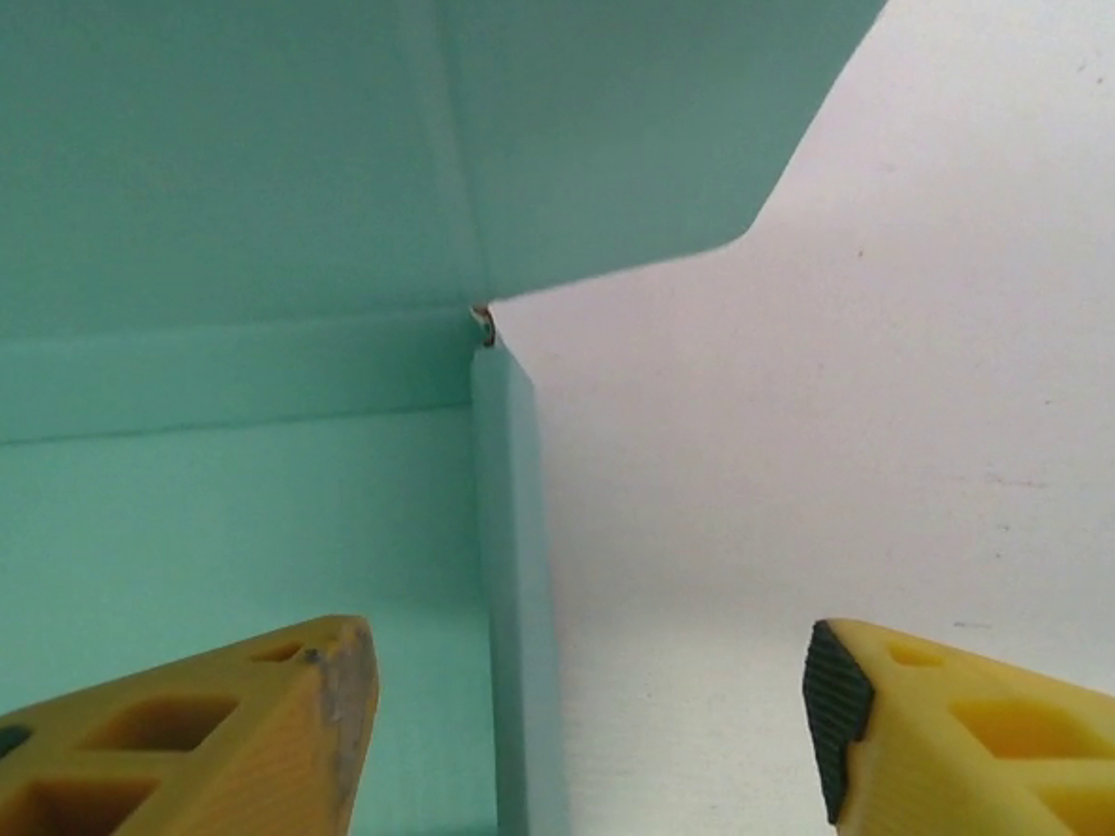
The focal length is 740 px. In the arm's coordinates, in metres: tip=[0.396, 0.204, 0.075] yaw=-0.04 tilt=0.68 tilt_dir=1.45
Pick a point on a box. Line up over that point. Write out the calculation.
Box: at (355, 422)
Going straight down, the gripper lands at: (577, 620)
Gap right in the image ≈ -0.047 m
Gap up in the image ≈ 0.040 m
Image right, in the arm's axes = (cos(yaw), sin(yaw)) = (cos(-0.04), sin(-0.04)) = (0.999, -0.040)
Image up, in the arm's axes = (-sin(yaw), cos(yaw)) = (0.040, 0.999)
Move = gap right × image right + gap up × image up = -0.047 × (0.999, -0.040) + 0.040 × (0.040, 0.999) = (-0.045, 0.042) m
New position = tip + move = (0.396, 0.204) + (-0.045, 0.042) = (0.351, 0.246) m
Distance to move = √((-0.045)² + 0.042²) = 0.062 m
Lined up already (within 0.02 m)? 0.062 ≥ 0.02, so no
